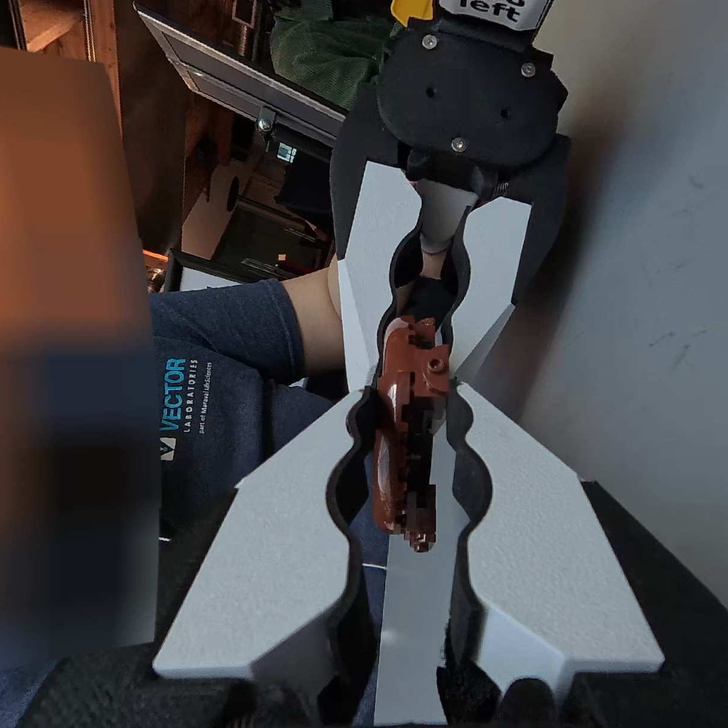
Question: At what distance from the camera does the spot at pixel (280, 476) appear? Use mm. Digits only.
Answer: 97

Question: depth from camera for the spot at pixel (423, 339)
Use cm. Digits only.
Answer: 15.9

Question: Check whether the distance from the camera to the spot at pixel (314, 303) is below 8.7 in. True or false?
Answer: False.

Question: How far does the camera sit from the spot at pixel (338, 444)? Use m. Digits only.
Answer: 0.105

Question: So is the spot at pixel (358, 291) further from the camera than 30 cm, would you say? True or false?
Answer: False.

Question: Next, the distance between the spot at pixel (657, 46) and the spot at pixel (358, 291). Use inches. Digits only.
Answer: 6.3

